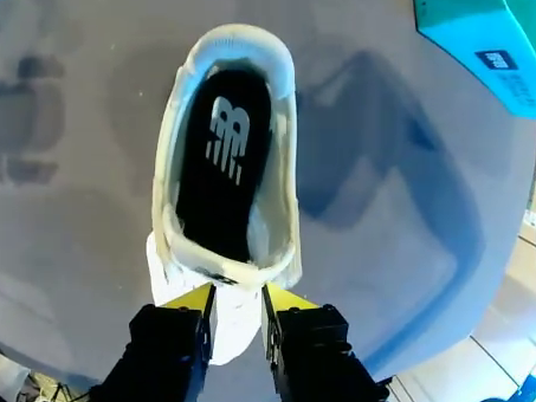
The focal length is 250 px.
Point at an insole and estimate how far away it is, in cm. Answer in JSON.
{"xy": [230, 111], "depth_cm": 16.6}
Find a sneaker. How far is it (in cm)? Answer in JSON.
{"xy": [225, 200], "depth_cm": 17.9}
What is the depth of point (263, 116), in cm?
16.5
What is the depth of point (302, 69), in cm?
20.1
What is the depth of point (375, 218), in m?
0.253
